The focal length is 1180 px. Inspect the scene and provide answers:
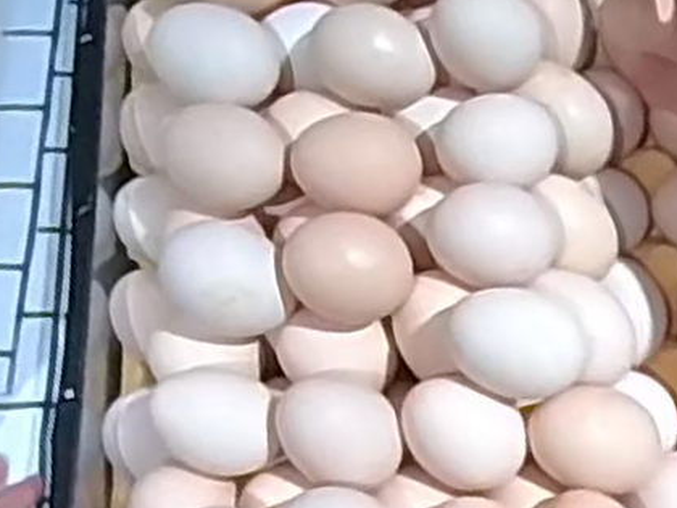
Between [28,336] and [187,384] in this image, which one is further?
[28,336]

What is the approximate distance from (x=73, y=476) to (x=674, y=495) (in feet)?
0.830

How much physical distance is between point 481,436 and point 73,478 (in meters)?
0.181

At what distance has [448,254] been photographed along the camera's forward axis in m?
0.461

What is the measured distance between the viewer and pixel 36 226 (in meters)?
0.551

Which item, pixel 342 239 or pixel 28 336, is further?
pixel 28 336

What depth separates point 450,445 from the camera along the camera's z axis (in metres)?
0.456

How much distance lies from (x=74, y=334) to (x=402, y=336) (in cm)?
15.5

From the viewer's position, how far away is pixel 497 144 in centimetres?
48.0

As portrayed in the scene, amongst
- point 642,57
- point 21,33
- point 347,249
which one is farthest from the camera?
point 21,33

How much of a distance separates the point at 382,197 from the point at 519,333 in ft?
0.269

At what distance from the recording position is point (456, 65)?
1.625 feet

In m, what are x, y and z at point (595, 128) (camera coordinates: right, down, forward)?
(0.113, -0.055, 0.519)

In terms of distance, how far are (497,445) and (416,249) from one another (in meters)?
0.084

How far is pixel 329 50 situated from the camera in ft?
1.617

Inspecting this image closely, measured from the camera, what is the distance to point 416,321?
470mm

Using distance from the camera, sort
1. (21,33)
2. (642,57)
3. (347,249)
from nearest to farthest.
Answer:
(347,249) → (642,57) → (21,33)

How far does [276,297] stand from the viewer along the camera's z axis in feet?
1.507

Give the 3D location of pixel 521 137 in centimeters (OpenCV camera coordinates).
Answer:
(7.5, -4.7, 48.1)

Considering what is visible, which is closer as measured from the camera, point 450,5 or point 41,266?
point 450,5

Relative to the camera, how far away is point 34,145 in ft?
1.858

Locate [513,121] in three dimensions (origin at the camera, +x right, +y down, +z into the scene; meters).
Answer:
(0.071, -0.054, 0.482)
